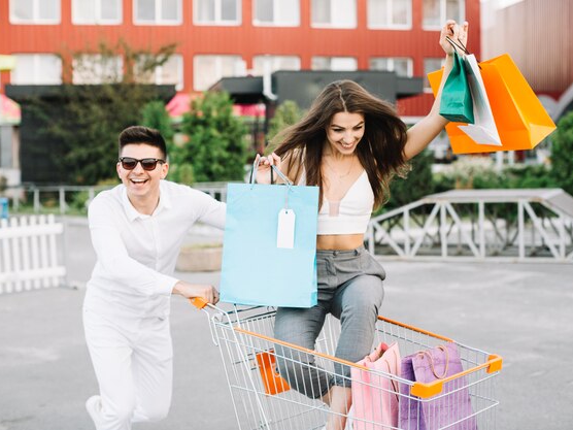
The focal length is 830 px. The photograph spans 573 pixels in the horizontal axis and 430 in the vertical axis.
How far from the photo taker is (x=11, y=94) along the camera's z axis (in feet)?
99.6

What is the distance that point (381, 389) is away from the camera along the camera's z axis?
3.04 meters

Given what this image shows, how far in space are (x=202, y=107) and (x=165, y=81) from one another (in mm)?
16957

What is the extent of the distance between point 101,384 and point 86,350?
11.8ft

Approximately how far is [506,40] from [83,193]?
40064 mm

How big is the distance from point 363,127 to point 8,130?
3693 cm

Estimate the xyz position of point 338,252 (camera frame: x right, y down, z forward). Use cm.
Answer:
(24, 17, 375)

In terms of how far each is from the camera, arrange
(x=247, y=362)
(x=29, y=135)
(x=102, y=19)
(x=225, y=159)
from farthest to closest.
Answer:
1. (x=102, y=19)
2. (x=29, y=135)
3. (x=225, y=159)
4. (x=247, y=362)

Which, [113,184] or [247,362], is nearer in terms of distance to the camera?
[247,362]

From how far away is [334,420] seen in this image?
338 centimetres

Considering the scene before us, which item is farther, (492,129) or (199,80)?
(199,80)

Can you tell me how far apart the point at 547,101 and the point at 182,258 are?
123ft

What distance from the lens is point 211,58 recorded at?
133 feet

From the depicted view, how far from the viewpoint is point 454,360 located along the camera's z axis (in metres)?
3.13

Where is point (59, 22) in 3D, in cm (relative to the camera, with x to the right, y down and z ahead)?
(-1081, -916, 3922)

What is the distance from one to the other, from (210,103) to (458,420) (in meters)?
21.3

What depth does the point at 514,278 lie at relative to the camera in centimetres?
1130

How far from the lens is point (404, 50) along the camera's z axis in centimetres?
4261

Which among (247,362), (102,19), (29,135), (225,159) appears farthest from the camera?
(102,19)

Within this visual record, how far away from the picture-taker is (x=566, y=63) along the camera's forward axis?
52.0 m

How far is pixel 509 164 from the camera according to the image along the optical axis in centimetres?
2818

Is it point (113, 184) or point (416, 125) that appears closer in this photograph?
point (416, 125)

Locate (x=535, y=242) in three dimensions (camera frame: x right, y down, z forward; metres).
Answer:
(4.77, 0.53, 15.82)
